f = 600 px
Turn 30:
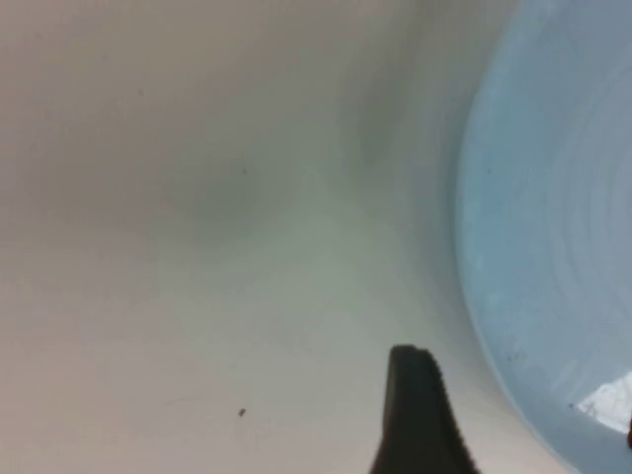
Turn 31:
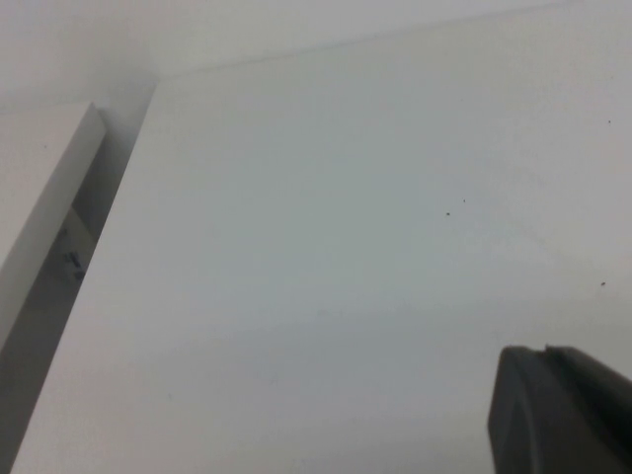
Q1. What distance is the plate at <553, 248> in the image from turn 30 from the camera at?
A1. about 160 millimetres

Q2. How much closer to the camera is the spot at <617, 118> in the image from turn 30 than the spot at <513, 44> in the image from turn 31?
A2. 312 millimetres

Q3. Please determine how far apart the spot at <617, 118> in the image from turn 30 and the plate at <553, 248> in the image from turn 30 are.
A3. about 38 millimetres

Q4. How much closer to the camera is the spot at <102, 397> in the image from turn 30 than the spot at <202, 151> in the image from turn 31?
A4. 298 millimetres

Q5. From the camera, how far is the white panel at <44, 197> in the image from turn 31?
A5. about 433 millimetres

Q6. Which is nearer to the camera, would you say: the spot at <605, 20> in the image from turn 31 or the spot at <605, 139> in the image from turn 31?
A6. the spot at <605, 139> in the image from turn 31

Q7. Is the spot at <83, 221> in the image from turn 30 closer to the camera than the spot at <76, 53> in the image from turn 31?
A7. yep

